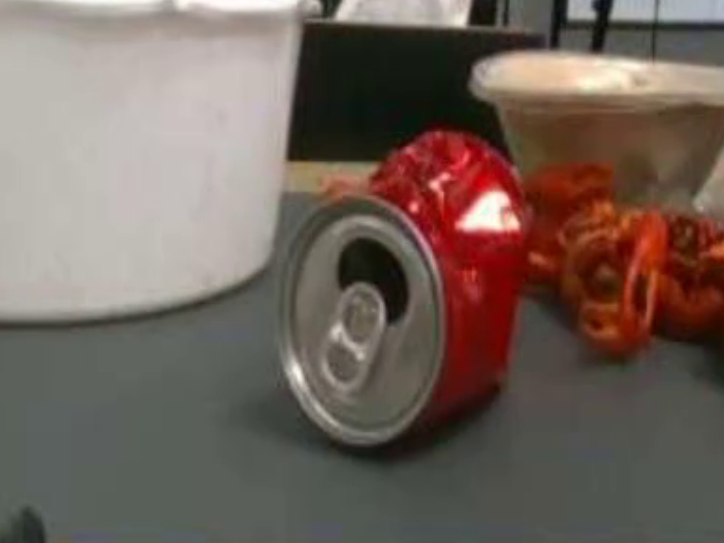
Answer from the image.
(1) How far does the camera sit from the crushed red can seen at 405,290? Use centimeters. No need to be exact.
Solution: ~25 cm
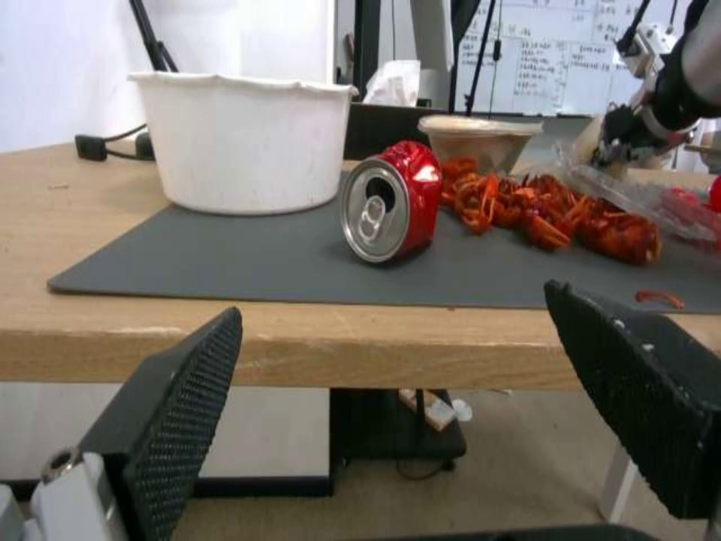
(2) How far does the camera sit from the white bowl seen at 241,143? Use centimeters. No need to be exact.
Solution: ~31 cm
